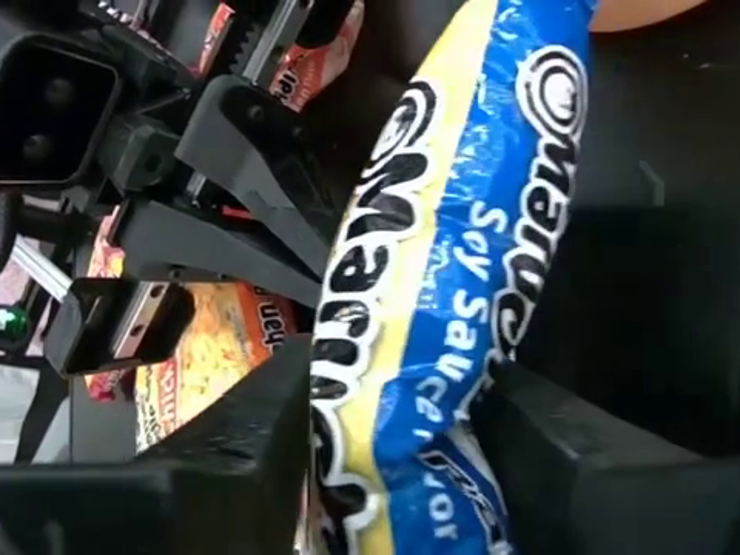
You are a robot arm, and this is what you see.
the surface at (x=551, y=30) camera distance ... 89 mm.
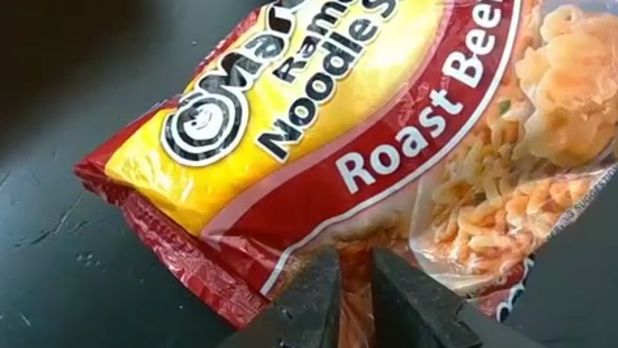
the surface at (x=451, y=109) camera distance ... 93 mm.
